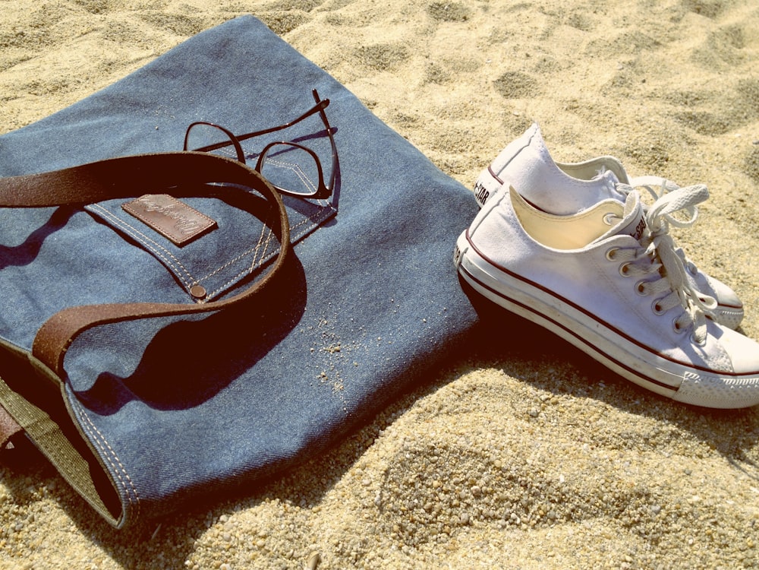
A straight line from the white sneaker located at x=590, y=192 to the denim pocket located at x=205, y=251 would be 13 inches long.
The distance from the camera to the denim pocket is 28 inches.
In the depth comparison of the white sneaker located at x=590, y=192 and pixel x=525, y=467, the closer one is pixel x=525, y=467.
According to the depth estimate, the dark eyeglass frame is 31 inches from the camera.
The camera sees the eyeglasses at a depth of 32 inches.
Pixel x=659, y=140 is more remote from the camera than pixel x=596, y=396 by 11 inches.
